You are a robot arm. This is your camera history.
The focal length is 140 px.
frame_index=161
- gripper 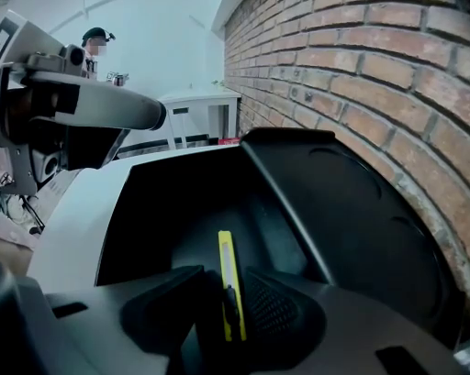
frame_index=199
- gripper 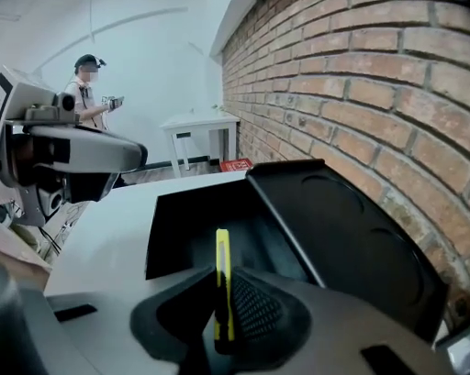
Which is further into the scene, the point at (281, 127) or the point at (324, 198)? point at (281, 127)
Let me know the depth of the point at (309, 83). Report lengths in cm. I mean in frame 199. 33.4
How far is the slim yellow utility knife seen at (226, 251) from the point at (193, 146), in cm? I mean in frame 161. 190.3
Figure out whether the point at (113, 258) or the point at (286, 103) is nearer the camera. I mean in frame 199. point at (113, 258)
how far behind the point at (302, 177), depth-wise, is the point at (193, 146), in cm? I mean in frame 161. 171.4
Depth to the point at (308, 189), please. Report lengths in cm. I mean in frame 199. 15.6
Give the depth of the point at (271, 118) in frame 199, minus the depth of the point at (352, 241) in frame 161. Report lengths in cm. 52.5
